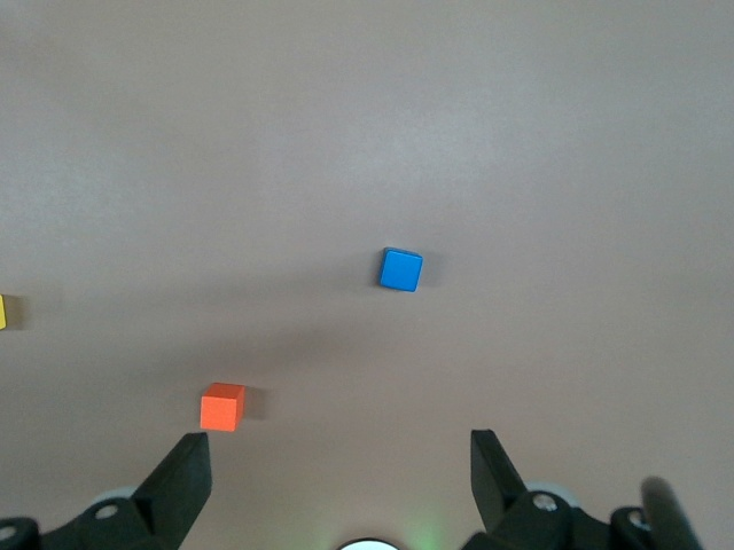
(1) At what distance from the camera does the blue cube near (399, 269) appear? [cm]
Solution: I'd estimate 60.0cm.
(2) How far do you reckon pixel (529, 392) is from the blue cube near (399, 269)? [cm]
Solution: roughly 29.1cm
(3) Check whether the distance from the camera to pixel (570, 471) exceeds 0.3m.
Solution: Yep
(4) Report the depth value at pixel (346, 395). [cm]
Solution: I'd estimate 67.8cm.
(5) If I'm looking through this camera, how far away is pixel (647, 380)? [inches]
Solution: Depth: 26.9in.
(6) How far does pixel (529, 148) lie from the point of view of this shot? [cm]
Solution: Estimated at 62.2cm.
